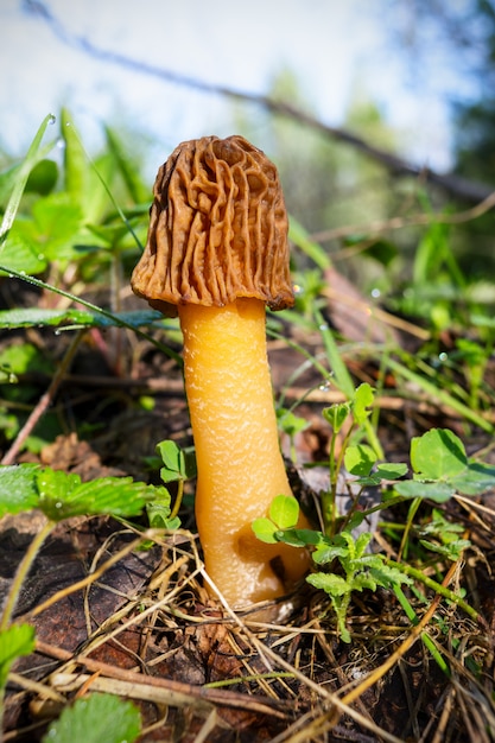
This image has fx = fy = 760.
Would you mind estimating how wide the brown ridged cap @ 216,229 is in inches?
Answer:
1.6 inches
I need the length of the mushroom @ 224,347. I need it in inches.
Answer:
4.5 inches
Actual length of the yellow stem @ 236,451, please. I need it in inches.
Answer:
2.9 inches
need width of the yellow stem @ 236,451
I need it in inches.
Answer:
0.8 inches
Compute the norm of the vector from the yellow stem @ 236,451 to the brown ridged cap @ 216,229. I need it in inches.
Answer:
2.2 inches
